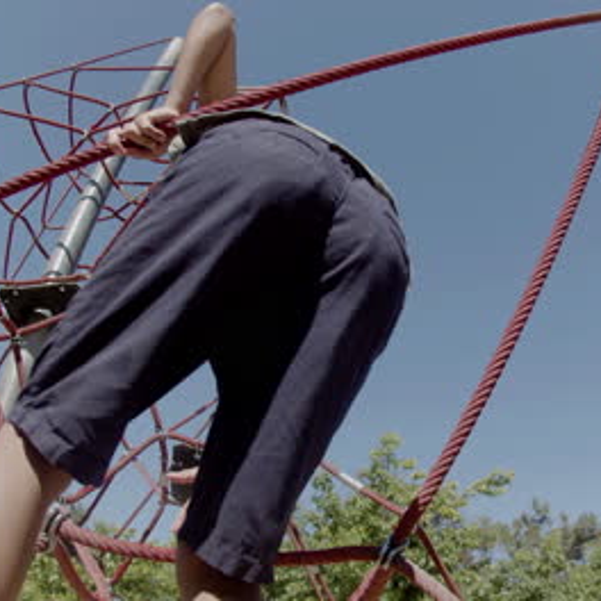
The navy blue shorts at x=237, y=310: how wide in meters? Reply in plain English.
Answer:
Side to side, the width of the navy blue shorts at x=237, y=310 is about 0.35 meters.
